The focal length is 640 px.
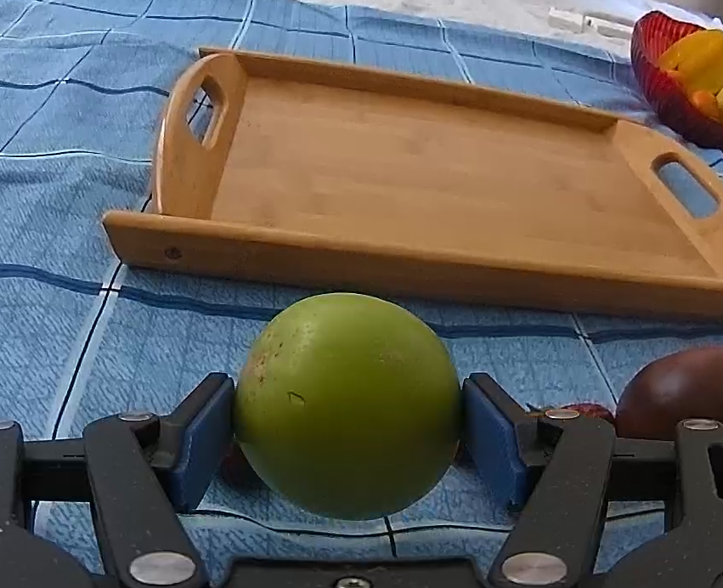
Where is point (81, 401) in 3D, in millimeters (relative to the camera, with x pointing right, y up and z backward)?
(-95, -39, -201)

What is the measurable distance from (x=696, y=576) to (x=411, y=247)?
22.7 cm

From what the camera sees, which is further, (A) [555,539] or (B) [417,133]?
(B) [417,133]

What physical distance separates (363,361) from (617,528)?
127 mm

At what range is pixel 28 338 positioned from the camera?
22.1 centimetres

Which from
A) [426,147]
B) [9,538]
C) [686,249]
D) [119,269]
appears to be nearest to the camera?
[9,538]

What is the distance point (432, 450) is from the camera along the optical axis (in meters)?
0.14

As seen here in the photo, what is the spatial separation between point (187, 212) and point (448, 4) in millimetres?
773

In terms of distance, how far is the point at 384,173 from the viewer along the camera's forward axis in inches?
14.70

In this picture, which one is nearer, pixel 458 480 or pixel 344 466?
pixel 344 466

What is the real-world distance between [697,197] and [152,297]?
1.272 ft

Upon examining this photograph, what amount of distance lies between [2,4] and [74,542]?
1.860ft

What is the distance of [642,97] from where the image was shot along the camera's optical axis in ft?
2.14

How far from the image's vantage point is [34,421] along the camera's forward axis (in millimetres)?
189

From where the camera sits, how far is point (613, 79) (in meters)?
0.68

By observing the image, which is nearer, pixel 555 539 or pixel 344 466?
pixel 555 539

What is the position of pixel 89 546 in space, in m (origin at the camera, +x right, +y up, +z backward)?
(-0.074, -0.072, -0.155)

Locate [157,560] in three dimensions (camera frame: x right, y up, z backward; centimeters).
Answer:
(-2.2, -3.0, -6.4)

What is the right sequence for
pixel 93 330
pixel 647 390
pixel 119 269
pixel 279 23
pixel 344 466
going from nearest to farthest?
pixel 344 466
pixel 647 390
pixel 93 330
pixel 119 269
pixel 279 23

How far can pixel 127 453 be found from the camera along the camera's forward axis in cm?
8.9

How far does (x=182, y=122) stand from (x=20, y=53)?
0.25m

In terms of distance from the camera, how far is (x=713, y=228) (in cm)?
37.1

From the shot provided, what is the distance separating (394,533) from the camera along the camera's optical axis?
0.19 m
